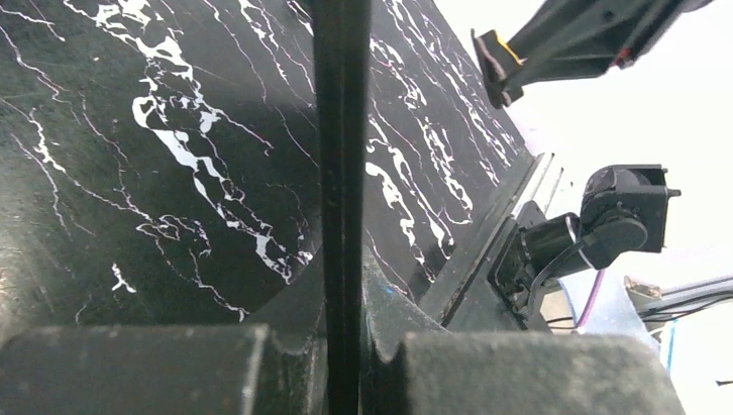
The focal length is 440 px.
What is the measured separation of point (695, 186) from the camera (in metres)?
0.650

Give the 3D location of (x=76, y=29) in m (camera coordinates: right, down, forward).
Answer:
(-0.158, -0.097, 0.228)

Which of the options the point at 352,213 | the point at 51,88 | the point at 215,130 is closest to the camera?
the point at 352,213

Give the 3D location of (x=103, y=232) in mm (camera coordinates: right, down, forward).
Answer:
(-123, 12, 198)

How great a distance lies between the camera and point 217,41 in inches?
11.85

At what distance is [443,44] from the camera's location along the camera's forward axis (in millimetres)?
606

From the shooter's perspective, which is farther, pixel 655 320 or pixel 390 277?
pixel 655 320

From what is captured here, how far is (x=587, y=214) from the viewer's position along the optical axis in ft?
1.372

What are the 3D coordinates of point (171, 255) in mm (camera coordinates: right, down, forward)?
(-99, 24, 216)

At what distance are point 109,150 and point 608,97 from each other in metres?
0.666

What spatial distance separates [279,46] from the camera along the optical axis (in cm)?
34.7

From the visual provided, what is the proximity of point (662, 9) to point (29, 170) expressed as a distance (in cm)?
37.3

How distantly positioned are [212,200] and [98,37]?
0.365ft

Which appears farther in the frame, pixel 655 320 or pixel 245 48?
pixel 655 320

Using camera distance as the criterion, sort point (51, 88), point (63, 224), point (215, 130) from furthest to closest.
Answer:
point (215, 130)
point (51, 88)
point (63, 224)

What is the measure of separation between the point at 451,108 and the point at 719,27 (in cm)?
35.7

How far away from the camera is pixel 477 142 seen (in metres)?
0.544

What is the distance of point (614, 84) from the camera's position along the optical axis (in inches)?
25.15

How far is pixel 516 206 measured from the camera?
0.549 m

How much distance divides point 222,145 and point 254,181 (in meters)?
0.029

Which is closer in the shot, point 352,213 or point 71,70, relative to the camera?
point 352,213

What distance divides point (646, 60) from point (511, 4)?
20.2 cm

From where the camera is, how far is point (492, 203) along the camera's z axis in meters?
0.506
